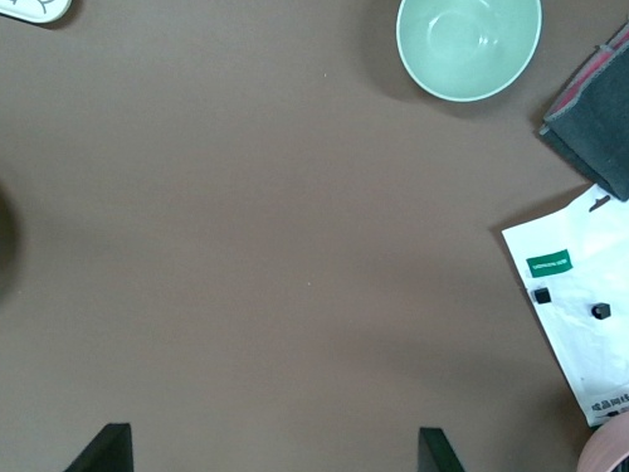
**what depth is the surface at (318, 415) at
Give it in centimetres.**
56.9 cm

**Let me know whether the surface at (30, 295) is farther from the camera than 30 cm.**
yes

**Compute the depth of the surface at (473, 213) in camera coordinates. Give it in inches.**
19.9 in

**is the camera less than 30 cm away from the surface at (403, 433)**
no

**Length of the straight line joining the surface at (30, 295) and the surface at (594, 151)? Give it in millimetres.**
615 mm

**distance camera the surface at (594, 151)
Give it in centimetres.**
46.9 cm

